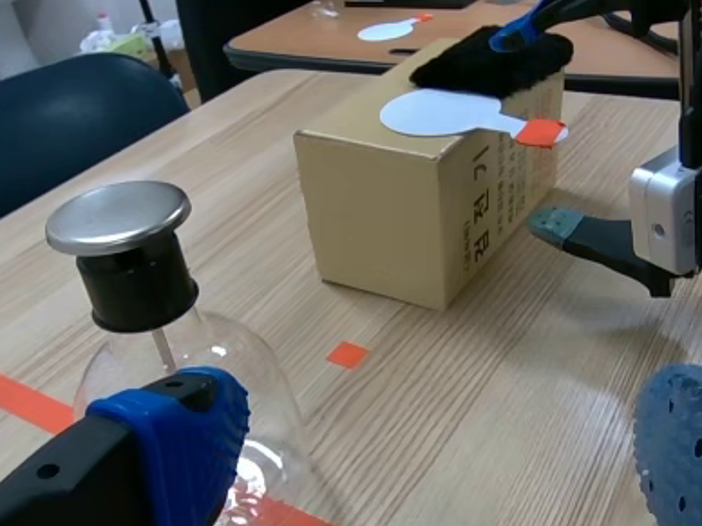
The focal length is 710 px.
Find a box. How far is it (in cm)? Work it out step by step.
Location: (409, 214)
Edges: (336, 107), (487, 260)
Apparent size = √((487 − 336)² + (260 − 107)²) = 215 px
Physical size ≈ 13.2 cm
Distance from the camera = focal length × physical size / apparent size = 710 × 13.2 / 215 = 43.6 cm
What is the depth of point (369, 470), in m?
0.345
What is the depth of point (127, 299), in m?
0.248
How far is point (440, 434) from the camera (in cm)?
35.8
